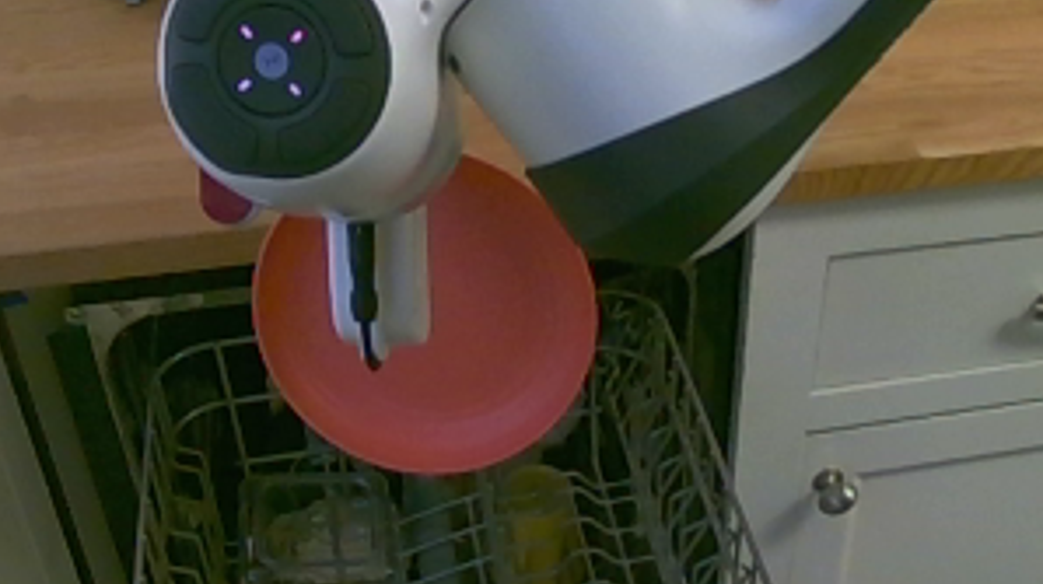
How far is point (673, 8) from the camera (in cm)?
44.2
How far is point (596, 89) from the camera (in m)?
0.44
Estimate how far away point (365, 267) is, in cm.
57.1
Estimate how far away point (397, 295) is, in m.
0.59
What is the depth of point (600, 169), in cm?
45.0
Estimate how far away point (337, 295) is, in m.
0.59
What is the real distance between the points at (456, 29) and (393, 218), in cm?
14.3
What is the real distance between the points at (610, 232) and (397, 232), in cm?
15.3
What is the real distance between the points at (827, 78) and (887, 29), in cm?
2.4
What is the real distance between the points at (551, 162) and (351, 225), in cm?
13.5
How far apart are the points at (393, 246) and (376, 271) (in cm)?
1.3
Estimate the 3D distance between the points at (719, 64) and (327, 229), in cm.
21.3
